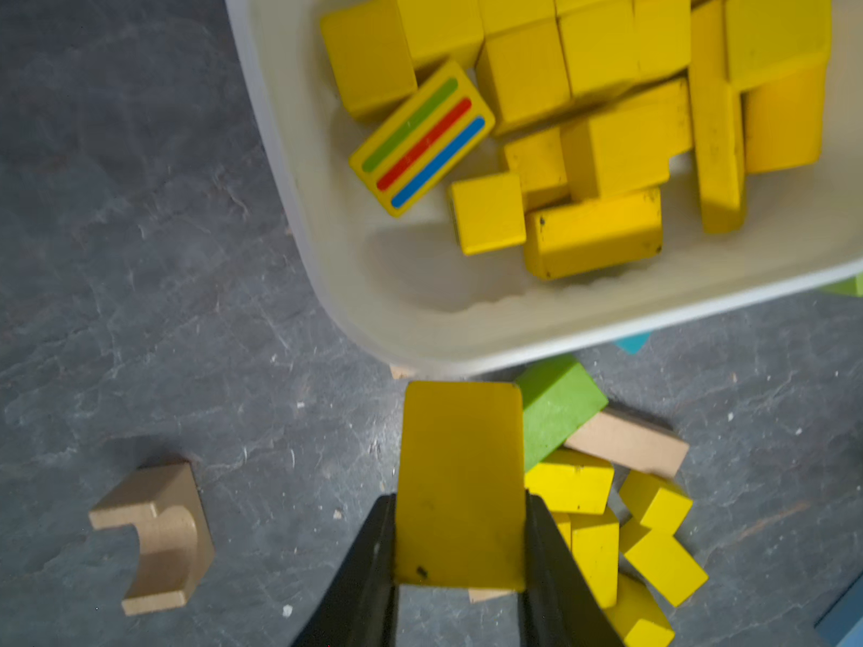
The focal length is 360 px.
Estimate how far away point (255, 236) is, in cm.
17.5
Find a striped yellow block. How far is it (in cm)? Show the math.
Location: (442, 122)
Edges: (370, 190), (476, 89)
Size in the image = sqrt((476 - 370)^2 + (190 - 89)^2) = 146 px
Real size: about 5.6 cm
Depth = focal length * real size / size in the image = 360 * 5.6 / 146 = 13.8 cm
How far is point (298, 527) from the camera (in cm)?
21.1
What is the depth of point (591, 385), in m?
0.180
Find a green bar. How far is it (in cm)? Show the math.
Location: (445, 90)
Edges: (364, 170), (457, 79)
Size in the image = sqrt((457 - 364)^2 + (170 - 79)^2) = 130 px
Real size: about 4.9 cm
Depth = focal length * real size / size in the image = 360 * 4.9 / 130 = 13.6 cm
